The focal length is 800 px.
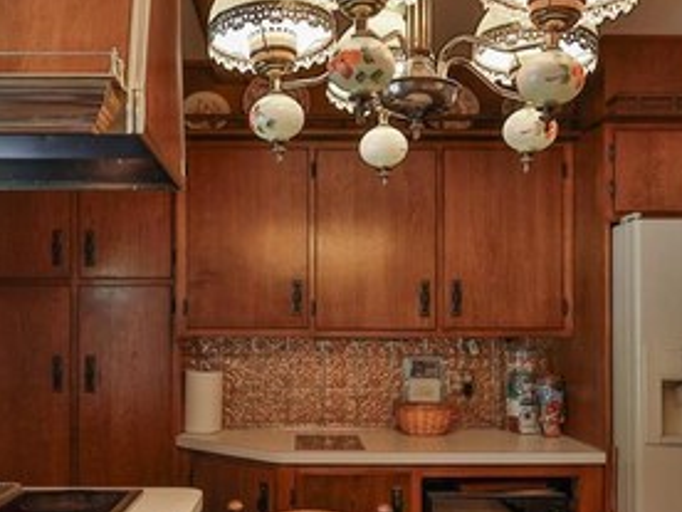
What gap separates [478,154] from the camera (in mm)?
3518

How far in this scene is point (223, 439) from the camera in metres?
3.35

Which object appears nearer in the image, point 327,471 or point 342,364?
point 327,471

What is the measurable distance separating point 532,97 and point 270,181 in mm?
2218

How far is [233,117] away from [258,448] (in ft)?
4.52

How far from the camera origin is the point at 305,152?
3510 mm

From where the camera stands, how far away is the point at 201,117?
3360 millimetres

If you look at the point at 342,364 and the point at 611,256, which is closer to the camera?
the point at 611,256

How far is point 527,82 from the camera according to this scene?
1339 mm

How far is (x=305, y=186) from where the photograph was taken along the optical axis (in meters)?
3.49

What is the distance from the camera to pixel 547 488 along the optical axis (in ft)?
9.99

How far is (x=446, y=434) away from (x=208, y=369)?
3.61 ft

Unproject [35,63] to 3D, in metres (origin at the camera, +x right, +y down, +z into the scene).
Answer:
(-0.66, -0.41, 1.75)

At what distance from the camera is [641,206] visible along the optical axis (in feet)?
10.4

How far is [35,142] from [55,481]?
6.35 feet

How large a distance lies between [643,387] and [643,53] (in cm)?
131

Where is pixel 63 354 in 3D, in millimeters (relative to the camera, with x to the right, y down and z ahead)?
(-1226, 439, 3469)

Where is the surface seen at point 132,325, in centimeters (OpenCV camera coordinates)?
(-92, 31, 350)

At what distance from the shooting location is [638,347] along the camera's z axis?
9.58ft

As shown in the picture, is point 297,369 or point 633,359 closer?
point 633,359

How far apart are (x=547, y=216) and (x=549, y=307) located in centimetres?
39
